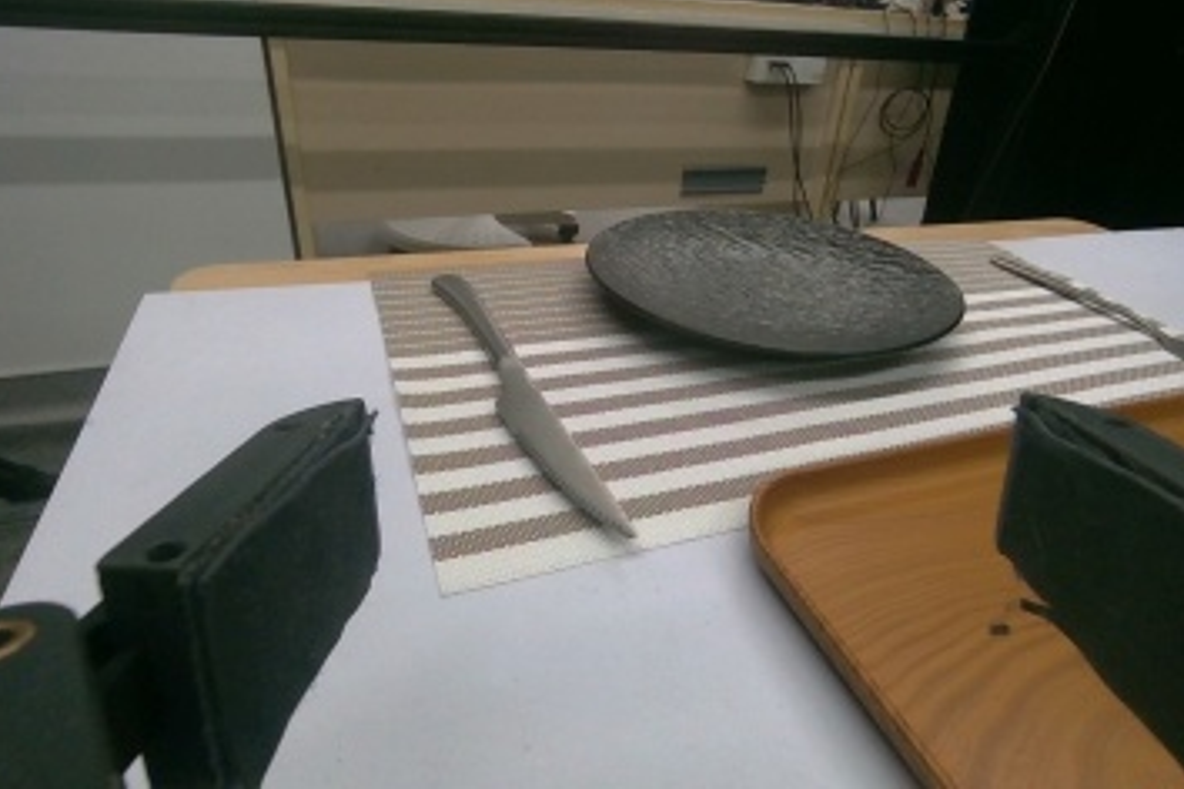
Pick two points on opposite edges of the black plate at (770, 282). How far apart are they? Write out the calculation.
True size ~ 20.0 cm
Edge pixels: (588, 246), (959, 320)
Size in the image = sqrt((959 - 588)**2 + (320 - 246)**2) = 378 px
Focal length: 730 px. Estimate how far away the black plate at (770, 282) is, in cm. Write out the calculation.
Depth = focal length * true size / size in the image = 730 * 20.0 / 378 = 38.6 cm
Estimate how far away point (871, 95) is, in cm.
163.7
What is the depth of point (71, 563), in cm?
21.4
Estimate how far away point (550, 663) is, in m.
0.20
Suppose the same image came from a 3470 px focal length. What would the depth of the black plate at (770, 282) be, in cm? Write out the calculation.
Depth = focal length * true size / size in the image = 3470 * 20.0 / 378 = 183.6 cm
